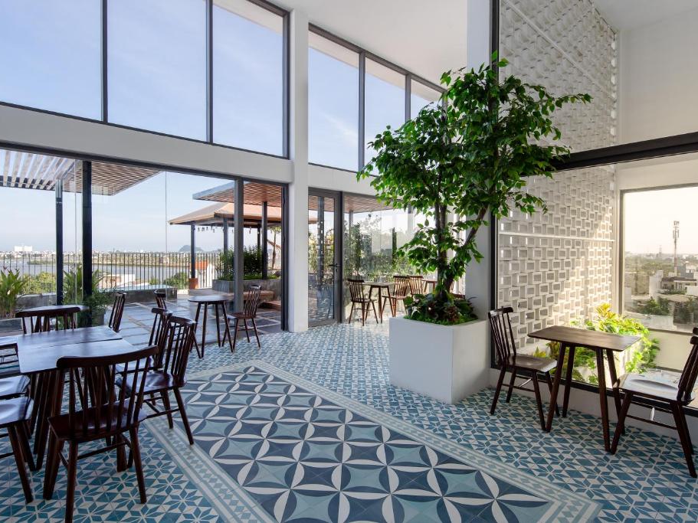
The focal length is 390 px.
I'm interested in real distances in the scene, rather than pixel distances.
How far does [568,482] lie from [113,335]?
3.31m

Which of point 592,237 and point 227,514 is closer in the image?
point 227,514

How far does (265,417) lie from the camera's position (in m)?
3.19

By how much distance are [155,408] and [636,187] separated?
5.51 meters

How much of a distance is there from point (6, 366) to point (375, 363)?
13.1 feet

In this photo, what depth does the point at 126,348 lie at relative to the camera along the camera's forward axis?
2660 millimetres

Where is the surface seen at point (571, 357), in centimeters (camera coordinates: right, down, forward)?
(172, 75, 310)

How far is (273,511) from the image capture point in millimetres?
2071

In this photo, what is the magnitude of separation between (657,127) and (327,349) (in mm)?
5673

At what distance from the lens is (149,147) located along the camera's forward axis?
190 inches

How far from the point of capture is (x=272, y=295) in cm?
679

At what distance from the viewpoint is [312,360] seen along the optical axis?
480cm

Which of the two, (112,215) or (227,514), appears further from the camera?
(112,215)

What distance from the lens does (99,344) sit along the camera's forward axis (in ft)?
8.93

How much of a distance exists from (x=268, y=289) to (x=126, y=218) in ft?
8.25

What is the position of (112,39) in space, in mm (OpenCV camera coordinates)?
(-2840, -2662, 4617)

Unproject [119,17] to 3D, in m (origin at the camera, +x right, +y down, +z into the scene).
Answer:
(-2.78, -2.95, 4.66)

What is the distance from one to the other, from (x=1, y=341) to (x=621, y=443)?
16.6ft

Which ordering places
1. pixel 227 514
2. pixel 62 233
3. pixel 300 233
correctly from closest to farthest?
pixel 227 514, pixel 62 233, pixel 300 233

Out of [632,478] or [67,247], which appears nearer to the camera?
[632,478]

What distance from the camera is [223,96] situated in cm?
564

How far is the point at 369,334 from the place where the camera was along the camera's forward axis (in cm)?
639

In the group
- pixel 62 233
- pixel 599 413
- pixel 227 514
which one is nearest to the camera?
pixel 227 514
